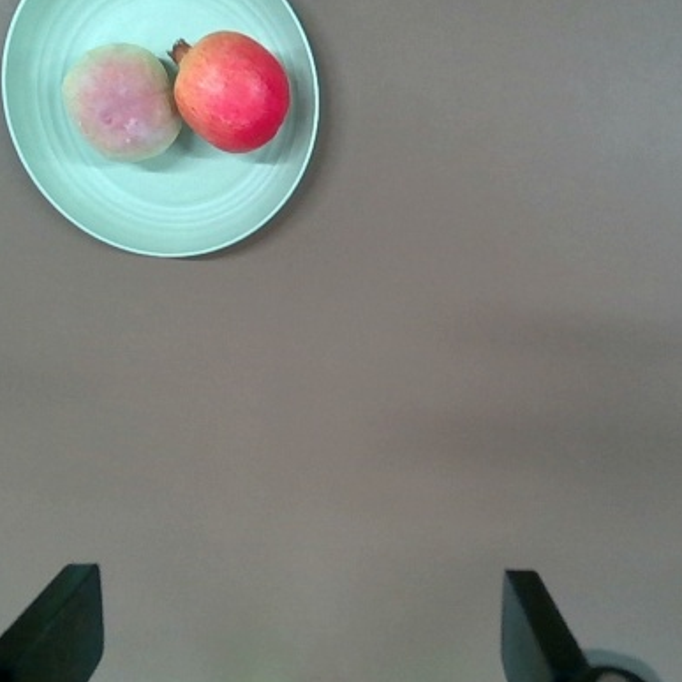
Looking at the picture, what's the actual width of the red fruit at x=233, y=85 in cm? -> 7.5
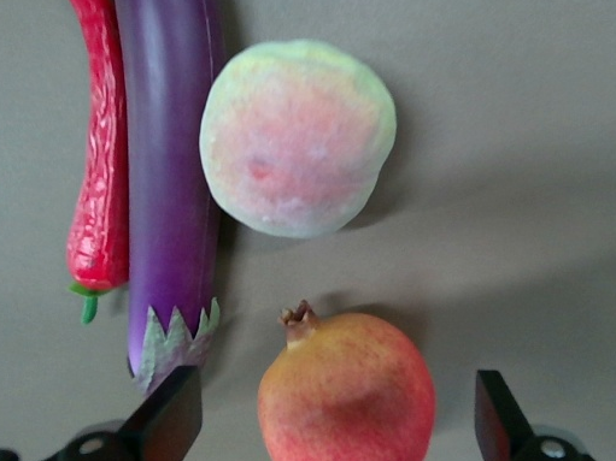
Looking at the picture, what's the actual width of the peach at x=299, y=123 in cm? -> 6.7
